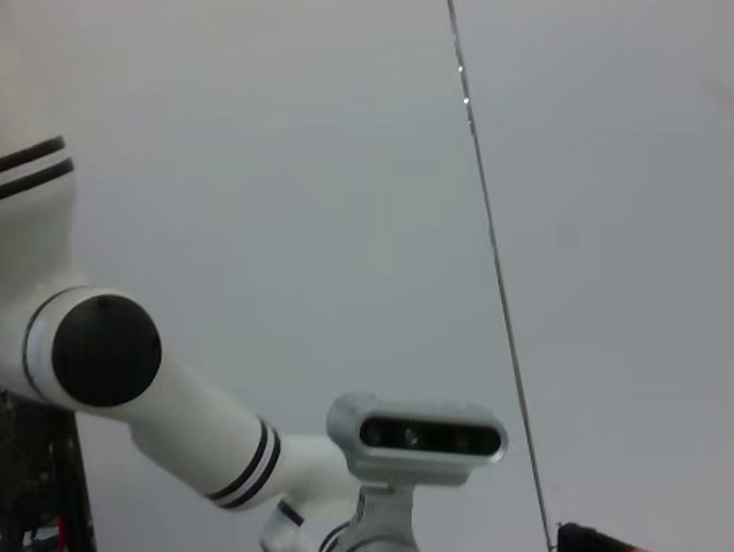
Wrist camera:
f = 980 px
Q1. Tell me how far into the scene pixel 293,258 sits, measured from the camera. (Unit: cm) Number only.
A1. 90.1

Q2. Does pixel 638,160 sit beyond the 130 cm mark from the camera? Answer yes or no.
A2. no

Q3. Estimate how far pixel 703,210 lies from pixel 293,258 in the physical scene. (Unit: cm) Number only.
A3. 38.8

Q4. Check whether the distance from the camera to pixel 703,210 exceeds 46 cm. Answer yes or no.
A4. yes

Q5. How long would a straight line from pixel 163,321 to pixel 218,210 be in cm? Number only.
A5. 11.1

Q6. Say whether pixel 485,106 is located less than 41 cm from the camera that shot this. Answer yes or no.
A6. no

Q7. does the camera sit more than 70 cm from pixel 414,393
Answer yes or no.
A7. yes

